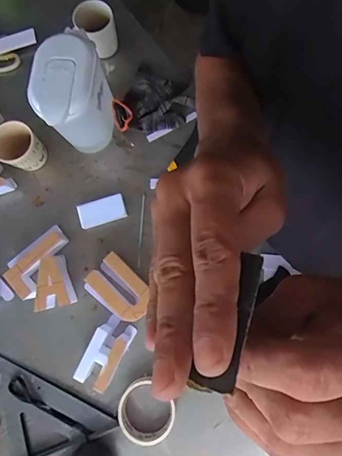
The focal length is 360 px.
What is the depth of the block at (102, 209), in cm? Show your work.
Endpoints: (78, 219), (125, 205)
Physical size ≈ 8.8 cm
Size in the image = √((125 − 78)² + (219 − 205)²) = 49 px
Distance from the camera = focal length × physical size ÷ size in the image = 360 × 8.8 ÷ 49 = 64.7 cm
